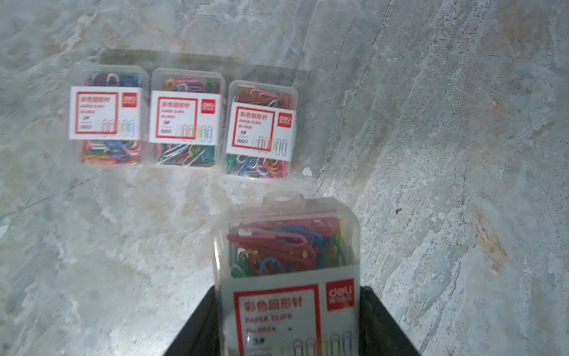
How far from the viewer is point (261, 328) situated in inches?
3.28

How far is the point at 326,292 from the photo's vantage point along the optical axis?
84mm

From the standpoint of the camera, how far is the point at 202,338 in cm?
7.6

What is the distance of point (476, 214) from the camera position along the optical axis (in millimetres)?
214

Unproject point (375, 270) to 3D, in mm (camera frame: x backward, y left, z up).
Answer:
(-209, -78, -72)

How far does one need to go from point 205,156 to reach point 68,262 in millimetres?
135

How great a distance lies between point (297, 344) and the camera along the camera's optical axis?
0.09 metres

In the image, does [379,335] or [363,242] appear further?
[363,242]

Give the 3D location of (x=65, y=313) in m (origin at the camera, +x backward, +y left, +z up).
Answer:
(-0.195, 0.169, -0.097)

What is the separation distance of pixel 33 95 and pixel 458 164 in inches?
14.03

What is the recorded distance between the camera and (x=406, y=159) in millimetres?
210

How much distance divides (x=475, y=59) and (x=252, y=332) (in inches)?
10.55

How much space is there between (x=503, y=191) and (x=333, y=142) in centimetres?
15.8

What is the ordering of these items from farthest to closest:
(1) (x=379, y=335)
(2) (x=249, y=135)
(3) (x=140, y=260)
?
(3) (x=140, y=260) > (2) (x=249, y=135) > (1) (x=379, y=335)

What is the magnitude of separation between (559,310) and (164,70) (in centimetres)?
38.2

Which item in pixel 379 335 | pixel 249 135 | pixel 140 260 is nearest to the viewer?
pixel 379 335

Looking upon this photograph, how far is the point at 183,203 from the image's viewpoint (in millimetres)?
199

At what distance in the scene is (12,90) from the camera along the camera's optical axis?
0.623ft

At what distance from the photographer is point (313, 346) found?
0.282 ft

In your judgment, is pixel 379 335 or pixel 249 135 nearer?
pixel 379 335

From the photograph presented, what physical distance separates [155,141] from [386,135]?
18.4cm

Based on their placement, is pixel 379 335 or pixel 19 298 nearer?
pixel 379 335

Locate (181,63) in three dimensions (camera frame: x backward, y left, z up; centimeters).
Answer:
(-19.8, 8.5, 8.9)
